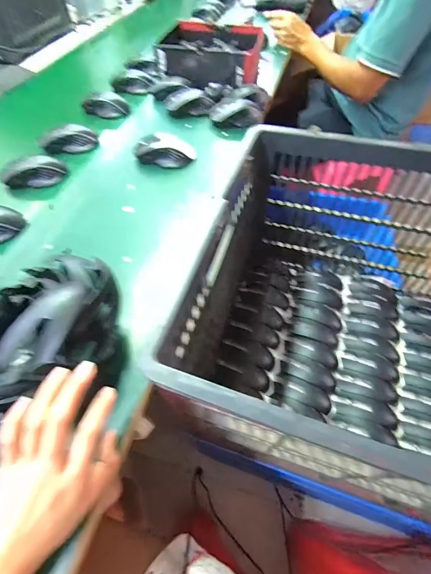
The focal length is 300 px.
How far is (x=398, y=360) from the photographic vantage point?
62.8 centimetres

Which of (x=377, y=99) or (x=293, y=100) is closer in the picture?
(x=377, y=99)

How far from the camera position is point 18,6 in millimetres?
805

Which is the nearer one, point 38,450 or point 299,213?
point 38,450

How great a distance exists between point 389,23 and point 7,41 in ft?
3.351

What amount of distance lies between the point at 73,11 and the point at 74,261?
4.052 ft

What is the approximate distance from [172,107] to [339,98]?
57.6cm

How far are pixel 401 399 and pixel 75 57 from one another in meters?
1.317

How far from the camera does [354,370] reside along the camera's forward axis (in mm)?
609

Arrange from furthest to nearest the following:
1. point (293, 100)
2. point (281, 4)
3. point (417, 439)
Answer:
point (293, 100) > point (281, 4) > point (417, 439)

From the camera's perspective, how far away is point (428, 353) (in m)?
0.610

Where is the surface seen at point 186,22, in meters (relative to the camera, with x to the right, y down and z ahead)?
(-0.078, -0.712, 0.795)

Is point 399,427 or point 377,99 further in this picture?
point 377,99

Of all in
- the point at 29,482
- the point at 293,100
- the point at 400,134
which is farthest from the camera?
the point at 293,100

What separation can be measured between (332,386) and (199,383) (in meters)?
0.417

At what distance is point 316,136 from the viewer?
499 mm

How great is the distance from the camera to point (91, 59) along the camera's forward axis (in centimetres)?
97.7

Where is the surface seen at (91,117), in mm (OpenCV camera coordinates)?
(-309, -423, 737)

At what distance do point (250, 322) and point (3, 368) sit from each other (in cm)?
47.2

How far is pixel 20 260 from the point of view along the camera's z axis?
48.1 cm

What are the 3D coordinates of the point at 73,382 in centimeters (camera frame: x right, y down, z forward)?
(-11.8, 7.9, 24.5)

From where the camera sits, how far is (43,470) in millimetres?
231

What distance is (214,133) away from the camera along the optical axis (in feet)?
2.138
